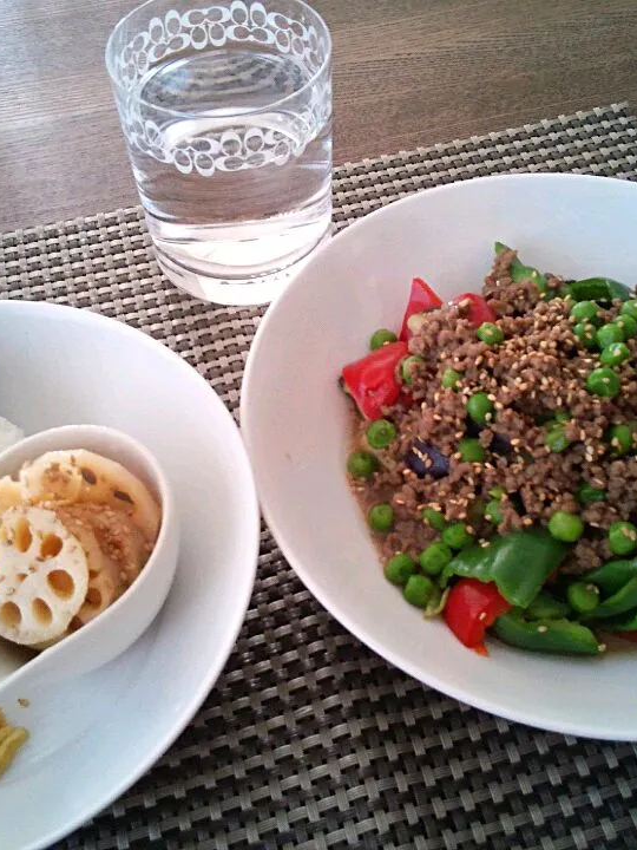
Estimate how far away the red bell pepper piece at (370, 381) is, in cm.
30.5
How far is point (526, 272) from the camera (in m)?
0.32
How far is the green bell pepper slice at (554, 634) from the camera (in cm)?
26.1
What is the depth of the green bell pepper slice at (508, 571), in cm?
26.6
